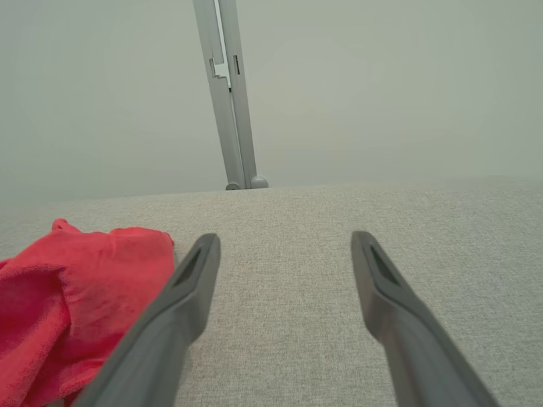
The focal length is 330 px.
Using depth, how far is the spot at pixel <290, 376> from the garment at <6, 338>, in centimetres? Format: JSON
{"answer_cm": 15.8}

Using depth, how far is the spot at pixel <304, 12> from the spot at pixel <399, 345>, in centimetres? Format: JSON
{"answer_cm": 65.7}

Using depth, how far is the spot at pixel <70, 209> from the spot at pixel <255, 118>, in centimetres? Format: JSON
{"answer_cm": 40.1}

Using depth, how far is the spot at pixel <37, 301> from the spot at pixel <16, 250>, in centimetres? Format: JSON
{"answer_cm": 26.4}

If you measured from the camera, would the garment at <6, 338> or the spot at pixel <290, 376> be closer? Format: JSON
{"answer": "garment at <6, 338>"}

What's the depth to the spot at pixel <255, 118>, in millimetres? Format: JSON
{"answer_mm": 710}

